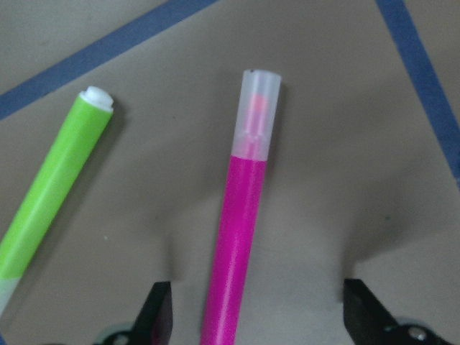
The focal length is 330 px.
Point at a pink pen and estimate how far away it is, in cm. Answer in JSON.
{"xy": [241, 237], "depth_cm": 14.1}
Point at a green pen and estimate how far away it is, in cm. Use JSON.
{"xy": [54, 187], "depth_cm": 14.5}
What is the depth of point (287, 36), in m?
0.140
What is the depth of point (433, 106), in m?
0.137
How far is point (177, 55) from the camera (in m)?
0.146
